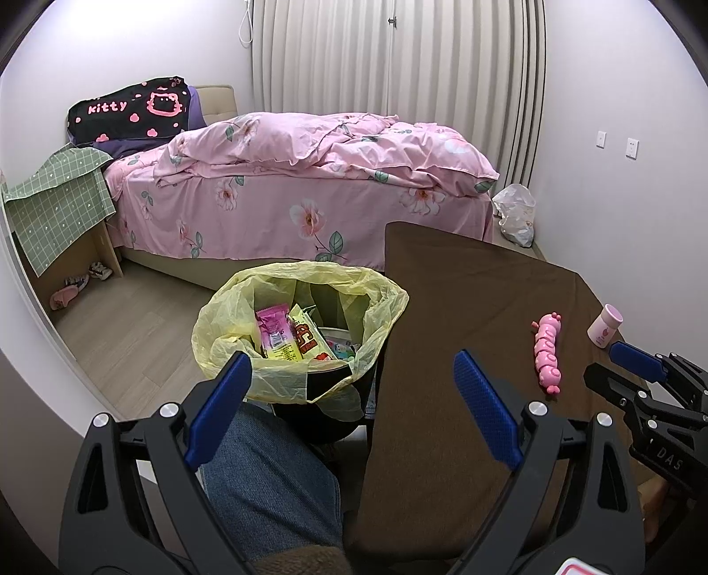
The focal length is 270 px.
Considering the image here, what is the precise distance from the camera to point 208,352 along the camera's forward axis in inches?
11.64

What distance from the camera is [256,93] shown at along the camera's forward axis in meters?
2.21

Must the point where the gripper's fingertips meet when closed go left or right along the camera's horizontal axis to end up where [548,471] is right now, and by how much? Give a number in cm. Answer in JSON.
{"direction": "right", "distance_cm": 4.9}

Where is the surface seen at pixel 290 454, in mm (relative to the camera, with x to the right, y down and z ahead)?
(-69, 197, 260)

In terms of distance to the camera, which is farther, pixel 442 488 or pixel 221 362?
pixel 221 362

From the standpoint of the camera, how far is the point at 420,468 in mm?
187

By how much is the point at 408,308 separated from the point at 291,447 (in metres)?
0.23

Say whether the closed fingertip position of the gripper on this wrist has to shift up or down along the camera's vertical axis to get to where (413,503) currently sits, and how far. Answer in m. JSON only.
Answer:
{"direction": "down", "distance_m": 0.143}

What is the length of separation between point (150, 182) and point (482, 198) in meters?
1.24

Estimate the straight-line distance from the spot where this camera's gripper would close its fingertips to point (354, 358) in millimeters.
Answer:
172

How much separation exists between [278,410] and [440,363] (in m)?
0.21

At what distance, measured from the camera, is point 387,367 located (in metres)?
0.28

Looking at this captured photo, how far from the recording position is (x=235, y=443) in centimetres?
23.0

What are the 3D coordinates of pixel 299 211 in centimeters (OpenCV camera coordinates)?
(-14.7, -20.2, 74.7)

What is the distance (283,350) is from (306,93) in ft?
8.46

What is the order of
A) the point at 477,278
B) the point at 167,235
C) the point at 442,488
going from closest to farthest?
the point at 442,488
the point at 477,278
the point at 167,235

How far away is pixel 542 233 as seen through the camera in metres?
1.59

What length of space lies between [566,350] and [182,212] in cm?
121.6

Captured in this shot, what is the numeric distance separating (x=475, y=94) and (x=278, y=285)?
233.8 centimetres

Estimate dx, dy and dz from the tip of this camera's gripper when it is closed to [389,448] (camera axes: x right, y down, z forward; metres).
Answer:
(0.034, 0.110, 0.074)

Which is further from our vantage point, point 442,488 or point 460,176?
point 460,176

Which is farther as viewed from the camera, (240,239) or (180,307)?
(180,307)

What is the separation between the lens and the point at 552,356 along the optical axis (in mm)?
272

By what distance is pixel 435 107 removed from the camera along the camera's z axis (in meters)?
1.88

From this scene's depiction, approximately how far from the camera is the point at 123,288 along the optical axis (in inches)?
44.15

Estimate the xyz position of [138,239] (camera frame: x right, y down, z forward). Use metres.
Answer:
(-1.102, -0.222, 1.083)

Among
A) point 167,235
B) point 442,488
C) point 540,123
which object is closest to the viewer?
point 442,488
